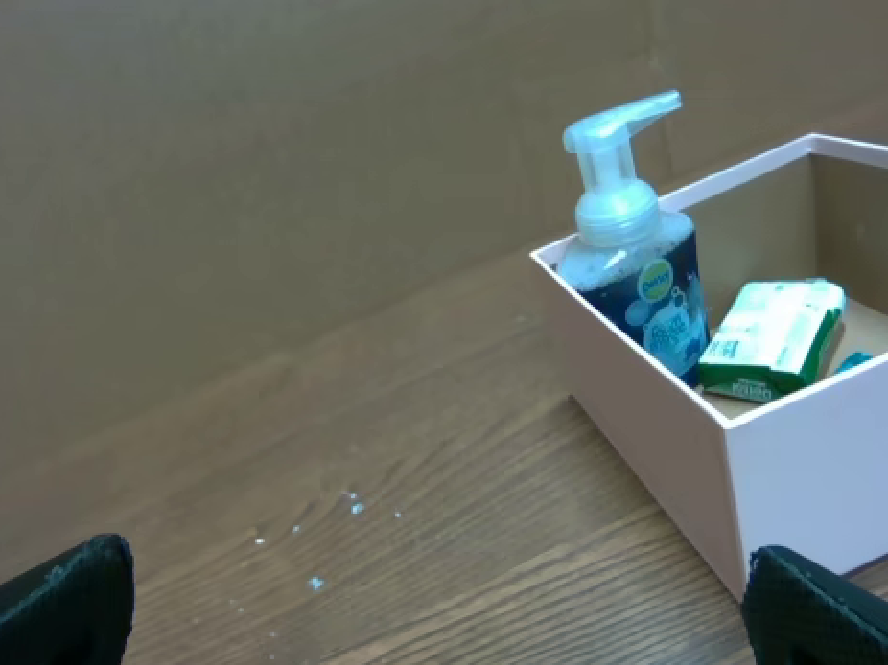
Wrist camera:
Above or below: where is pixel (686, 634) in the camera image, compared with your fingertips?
In the camera image, pixel (686, 634) is below the fingertips.
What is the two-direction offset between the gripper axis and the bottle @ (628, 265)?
Shift 3.6 in right and 1.2 in down.
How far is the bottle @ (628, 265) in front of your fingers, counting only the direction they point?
9.1 in or so.
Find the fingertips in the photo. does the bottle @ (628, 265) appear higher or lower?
In the photo, the bottle @ (628, 265) appears higher than the fingertips.
